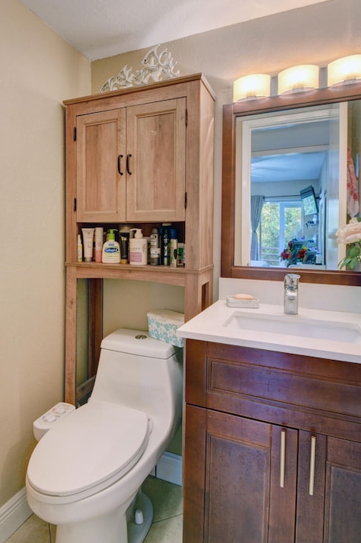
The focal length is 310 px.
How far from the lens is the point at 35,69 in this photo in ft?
4.64

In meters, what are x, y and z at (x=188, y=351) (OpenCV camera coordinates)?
(0.03, 0.27, 1.13)

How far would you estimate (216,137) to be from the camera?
1552 mm

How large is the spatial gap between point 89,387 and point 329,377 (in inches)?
57.1

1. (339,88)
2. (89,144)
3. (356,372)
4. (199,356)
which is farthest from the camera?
(89,144)

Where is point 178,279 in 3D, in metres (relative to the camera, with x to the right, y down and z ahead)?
(-0.01, 0.03, 1.46)

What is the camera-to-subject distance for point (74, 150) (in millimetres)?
1600

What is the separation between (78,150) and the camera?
5.23ft

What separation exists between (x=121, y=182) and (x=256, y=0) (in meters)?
1.02

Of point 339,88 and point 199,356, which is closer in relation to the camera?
point 199,356

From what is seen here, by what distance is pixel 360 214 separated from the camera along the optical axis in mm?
1357

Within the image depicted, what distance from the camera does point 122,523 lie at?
51.1 inches

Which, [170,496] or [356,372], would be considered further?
[170,496]

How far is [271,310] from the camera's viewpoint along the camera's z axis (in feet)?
4.71

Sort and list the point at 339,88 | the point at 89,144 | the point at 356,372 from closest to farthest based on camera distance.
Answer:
the point at 356,372, the point at 339,88, the point at 89,144

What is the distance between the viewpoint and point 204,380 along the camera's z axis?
1118mm

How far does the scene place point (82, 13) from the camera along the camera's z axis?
4.54ft

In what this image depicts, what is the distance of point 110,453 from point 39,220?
3.49 feet

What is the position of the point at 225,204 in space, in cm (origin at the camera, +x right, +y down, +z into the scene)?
(22, -35, 157)

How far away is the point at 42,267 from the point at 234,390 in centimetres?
108

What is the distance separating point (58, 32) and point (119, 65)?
36 cm

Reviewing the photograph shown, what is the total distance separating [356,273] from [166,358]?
93 centimetres

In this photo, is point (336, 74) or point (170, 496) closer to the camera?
point (336, 74)
